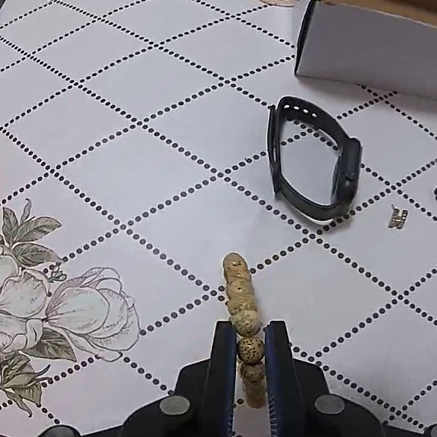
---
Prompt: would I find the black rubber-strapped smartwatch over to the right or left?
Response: right

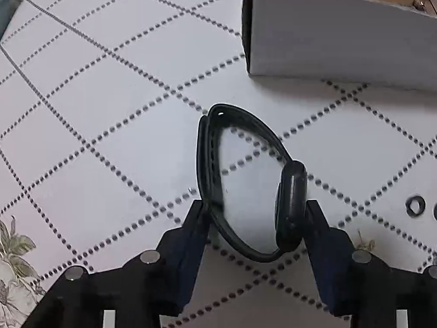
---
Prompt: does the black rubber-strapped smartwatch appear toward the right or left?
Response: right

